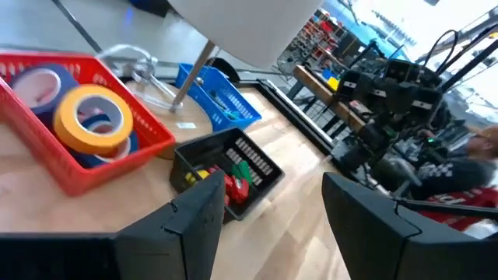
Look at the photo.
**Question:** From where this photo was taken, how far away is the yellow roll at pixel x=89, y=96?
**Answer:** The distance from the camera to the yellow roll at pixel x=89, y=96 is 9.2 inches.

**Question:** Is the yellow roll at pixel x=89, y=96 right of the gripper or left of it?
**Answer:** With respect to the fingers, the yellow roll at pixel x=89, y=96 is located on the left.

**Question:** how far the black bin at pixel x=226, y=148 from gripper fingers
**Answer:** The Euclidean distance from the gripper fingertips to the black bin at pixel x=226, y=148 is 12.5 inches.

**Question:** Gripper vs the yellow roll at pixel x=89, y=96 in the camera picture: move up or move down to point straight at it?
**Answer:** From the wrist cam's viewpoint, getting the tool on the yellow roll at pixel x=89, y=96 means going up.

